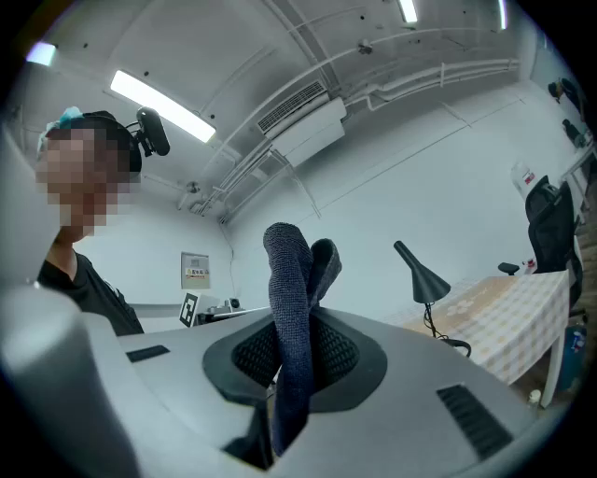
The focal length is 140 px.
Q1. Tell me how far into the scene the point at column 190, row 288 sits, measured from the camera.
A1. around 1.72 metres

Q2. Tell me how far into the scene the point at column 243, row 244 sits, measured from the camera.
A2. around 2.44 metres

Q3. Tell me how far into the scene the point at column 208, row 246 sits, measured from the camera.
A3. around 2.27 metres

